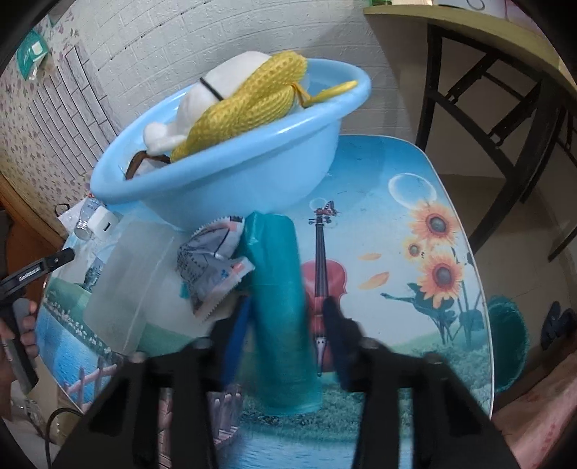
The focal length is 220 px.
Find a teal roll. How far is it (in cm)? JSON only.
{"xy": [280, 307], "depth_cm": 11.6}
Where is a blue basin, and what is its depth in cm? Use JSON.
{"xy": [224, 162], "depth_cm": 8.2}
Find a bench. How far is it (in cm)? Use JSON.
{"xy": [397, 224], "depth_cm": 15.9}
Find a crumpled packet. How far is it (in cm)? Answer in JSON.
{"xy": [209, 263], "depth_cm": 12.9}
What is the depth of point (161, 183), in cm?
8.2
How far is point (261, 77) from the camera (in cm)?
8.1
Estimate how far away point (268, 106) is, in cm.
9.9
